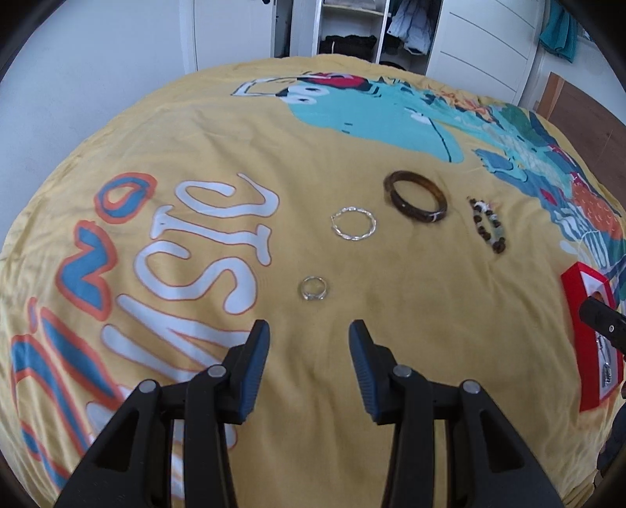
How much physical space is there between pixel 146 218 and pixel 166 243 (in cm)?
4.8

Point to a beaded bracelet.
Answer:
(488, 224)

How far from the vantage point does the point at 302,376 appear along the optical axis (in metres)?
0.134

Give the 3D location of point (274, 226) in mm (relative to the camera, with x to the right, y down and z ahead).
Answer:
(-30, -32, 200)

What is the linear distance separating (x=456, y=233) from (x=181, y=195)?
0.285m

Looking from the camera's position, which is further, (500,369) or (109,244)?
(109,244)

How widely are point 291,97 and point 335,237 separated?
36.0cm

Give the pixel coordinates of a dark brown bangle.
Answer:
[415, 197]

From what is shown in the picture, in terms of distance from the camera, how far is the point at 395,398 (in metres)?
0.069

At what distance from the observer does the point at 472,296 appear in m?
0.180

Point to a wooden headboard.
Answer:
(587, 105)

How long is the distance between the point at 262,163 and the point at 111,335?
222 millimetres

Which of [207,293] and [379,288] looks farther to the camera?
[379,288]

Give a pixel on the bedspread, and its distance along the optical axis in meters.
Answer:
(195, 129), 0.287 meters

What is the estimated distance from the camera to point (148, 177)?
22.4cm

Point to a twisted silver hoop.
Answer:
[353, 223]

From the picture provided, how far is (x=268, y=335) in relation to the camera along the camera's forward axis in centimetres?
11.3

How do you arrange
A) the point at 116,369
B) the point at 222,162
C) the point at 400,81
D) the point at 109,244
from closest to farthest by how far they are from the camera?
1. the point at 116,369
2. the point at 109,244
3. the point at 222,162
4. the point at 400,81

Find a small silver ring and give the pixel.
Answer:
(313, 288)

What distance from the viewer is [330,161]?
26.1 cm

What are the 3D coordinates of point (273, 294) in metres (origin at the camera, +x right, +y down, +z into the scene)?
(-0.025, 0.021, 0.165)

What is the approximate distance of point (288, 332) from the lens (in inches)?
5.93

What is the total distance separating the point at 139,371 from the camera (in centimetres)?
11.5
